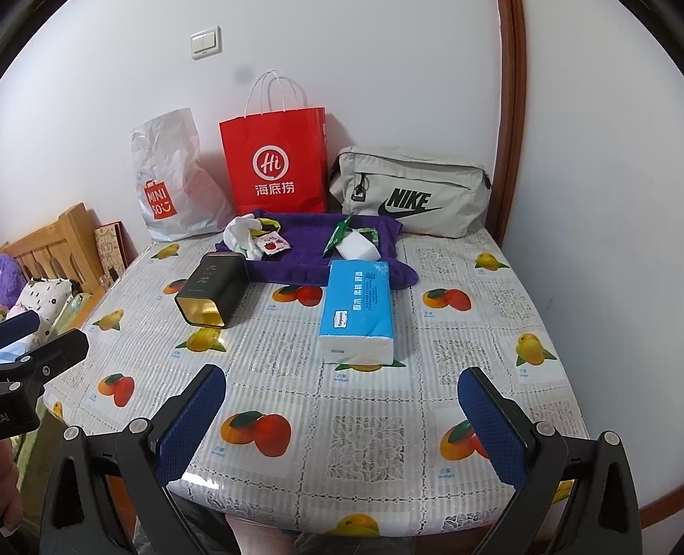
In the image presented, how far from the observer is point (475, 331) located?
37.6 cm

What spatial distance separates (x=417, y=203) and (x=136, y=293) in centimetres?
63.7

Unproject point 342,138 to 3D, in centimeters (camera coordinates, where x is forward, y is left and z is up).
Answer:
(66.3, 0.0, 36.4)

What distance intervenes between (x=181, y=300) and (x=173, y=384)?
5.02 inches

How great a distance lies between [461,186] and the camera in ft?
1.838

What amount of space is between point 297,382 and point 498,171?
0.745 metres

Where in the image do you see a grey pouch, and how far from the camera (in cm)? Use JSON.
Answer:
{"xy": [413, 194], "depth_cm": 56.9}

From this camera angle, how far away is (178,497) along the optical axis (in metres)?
0.201

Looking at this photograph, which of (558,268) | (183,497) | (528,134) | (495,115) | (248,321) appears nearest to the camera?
(183,497)

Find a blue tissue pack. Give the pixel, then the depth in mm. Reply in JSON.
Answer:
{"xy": [358, 311], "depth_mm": 337}

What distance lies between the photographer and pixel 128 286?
0.492 metres

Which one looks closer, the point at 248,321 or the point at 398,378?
the point at 398,378

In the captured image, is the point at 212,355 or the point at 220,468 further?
the point at 212,355

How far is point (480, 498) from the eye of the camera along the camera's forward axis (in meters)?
0.189

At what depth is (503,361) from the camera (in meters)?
0.325

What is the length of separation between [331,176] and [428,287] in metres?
0.382

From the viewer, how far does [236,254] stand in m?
0.450

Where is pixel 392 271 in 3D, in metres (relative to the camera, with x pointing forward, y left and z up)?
(0.448, -0.082, 0.010)

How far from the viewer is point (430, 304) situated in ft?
1.396
